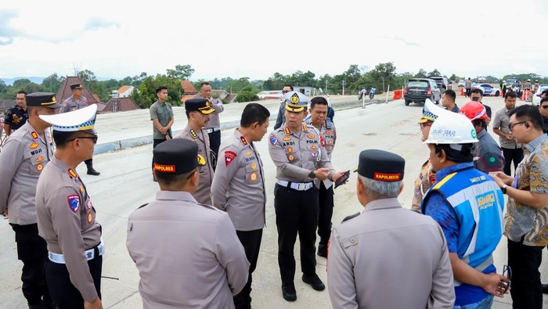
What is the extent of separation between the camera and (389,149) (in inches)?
404

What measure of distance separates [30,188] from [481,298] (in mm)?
3509

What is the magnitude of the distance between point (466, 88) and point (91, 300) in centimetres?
3324

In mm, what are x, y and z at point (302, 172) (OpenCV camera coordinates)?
(273, 172, 3496)

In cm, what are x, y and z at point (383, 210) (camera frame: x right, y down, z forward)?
(51, 26, 171)

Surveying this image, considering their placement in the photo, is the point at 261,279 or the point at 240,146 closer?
the point at 240,146

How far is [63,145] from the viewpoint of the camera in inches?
94.8

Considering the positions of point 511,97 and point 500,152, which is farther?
point 511,97

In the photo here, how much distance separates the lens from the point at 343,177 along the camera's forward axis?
3.31 m

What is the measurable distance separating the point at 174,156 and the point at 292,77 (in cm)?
7194

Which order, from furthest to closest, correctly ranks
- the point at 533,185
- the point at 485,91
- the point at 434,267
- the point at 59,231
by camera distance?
the point at 485,91
the point at 533,185
the point at 59,231
the point at 434,267

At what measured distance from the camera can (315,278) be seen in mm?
3826

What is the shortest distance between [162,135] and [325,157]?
427cm

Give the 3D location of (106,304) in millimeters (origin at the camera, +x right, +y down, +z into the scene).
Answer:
(-1586, 1426, 3475)

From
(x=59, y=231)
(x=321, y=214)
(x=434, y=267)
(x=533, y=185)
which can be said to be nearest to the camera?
(x=434, y=267)

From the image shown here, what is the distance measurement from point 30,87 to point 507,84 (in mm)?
58173

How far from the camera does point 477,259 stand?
6.55 feet

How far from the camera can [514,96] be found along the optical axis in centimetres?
722

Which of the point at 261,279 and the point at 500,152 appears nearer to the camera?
the point at 500,152

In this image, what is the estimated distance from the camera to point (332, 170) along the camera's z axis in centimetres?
366

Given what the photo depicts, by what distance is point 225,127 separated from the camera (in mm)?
13383

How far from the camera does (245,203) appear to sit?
3.25 metres

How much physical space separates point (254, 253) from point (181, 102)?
4311 centimetres
